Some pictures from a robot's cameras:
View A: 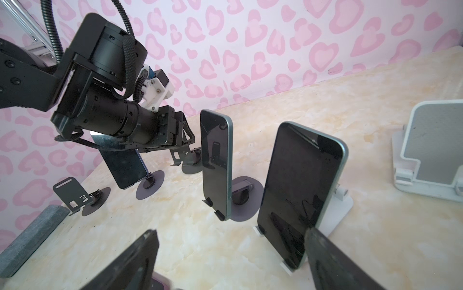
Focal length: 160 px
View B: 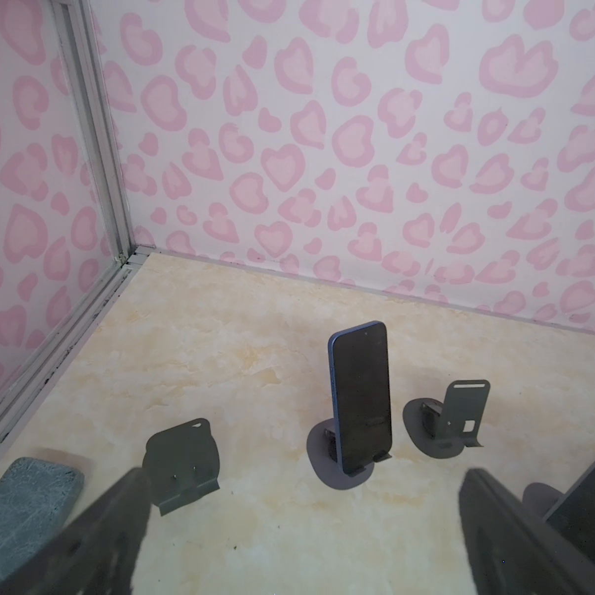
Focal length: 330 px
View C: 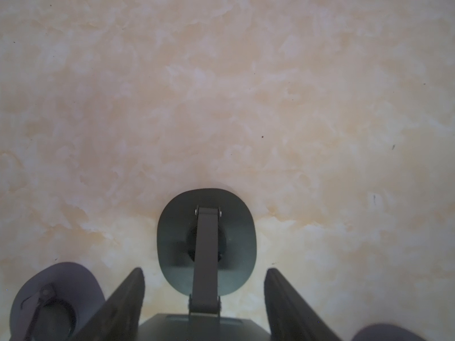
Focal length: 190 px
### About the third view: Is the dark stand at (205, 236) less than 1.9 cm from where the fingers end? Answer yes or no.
no

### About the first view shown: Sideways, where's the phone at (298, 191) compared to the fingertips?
Around 7.2 cm to the right.

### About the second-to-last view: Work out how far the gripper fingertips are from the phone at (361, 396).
26.1 cm, roughly.

